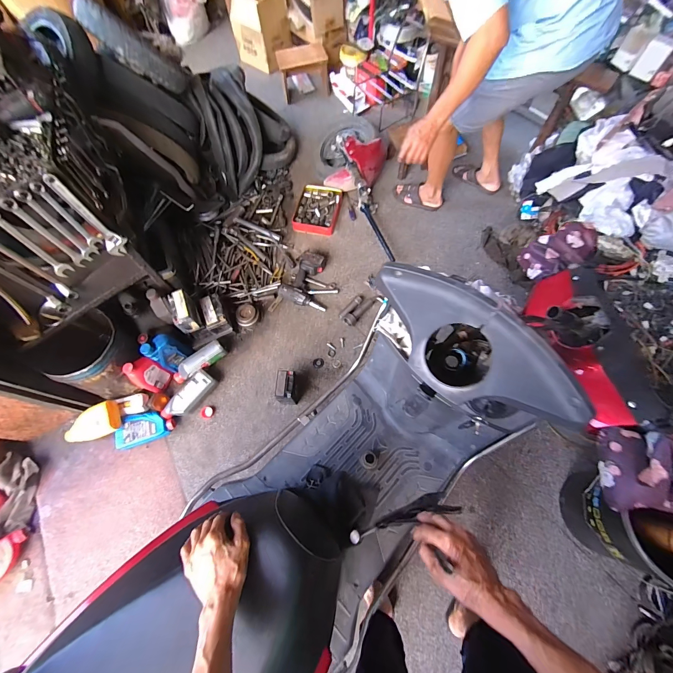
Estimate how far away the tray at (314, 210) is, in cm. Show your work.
Edge pixels: (323, 186), (311, 234)
True size across the line of sight: about 25.8 cm
Apparent size = sqrt((323 - 311)^2 + (234 - 186)^2) = 49 px
Focal length: about 320 px
Depth = focal length * true size / apparent size = 320 * 25.8 / 49 = 168.5 cm
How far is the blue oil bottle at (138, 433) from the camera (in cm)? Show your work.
Edge pixels: (113, 437), (165, 421)
True size across the line of sight: about 22.3 cm
Apparent size = sqrt((165 - 113)^2 + (437 - 421)^2) = 54 px
Depth = focal length * true size / apparent size = 320 * 22.3 / 54 = 132.1 cm
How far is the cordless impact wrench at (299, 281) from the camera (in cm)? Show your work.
Edge pixels: (306, 252), (306, 306)
True size across the line of sight: about 25.6 cm
Apparent size = 306 - 252 = 54 px
Depth = focal length * true size / apparent size = 320 * 25.6 / 54 = 151.7 cm
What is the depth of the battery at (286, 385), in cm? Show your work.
Edge pixels: (286, 370), (286, 403)
True size across the line of sight: about 13.9 cm
Apparent size = 403 - 370 = 33 px
Depth = focal length * true size / apparent size = 320 * 13.9 / 33 = 134.8 cm
